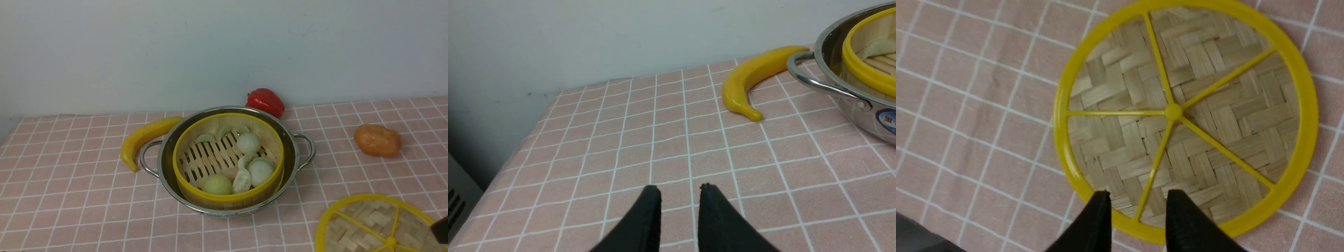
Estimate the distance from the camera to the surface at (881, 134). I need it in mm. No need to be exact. 305
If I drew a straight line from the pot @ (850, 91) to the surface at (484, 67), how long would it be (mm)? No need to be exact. 534
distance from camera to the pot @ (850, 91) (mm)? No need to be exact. 290
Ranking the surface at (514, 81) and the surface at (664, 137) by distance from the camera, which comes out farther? surface at (514, 81)
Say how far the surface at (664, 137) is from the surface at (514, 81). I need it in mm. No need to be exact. 313
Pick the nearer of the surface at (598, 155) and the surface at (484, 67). surface at (598, 155)
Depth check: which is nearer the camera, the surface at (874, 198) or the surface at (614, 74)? surface at (874, 198)
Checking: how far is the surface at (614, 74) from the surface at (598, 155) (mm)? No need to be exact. 199
